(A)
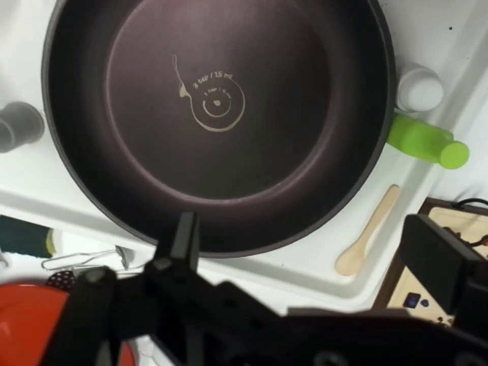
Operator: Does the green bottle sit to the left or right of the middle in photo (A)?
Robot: right
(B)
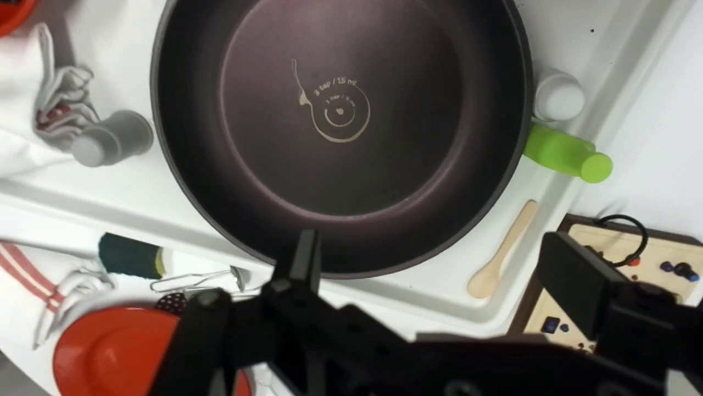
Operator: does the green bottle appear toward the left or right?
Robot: right
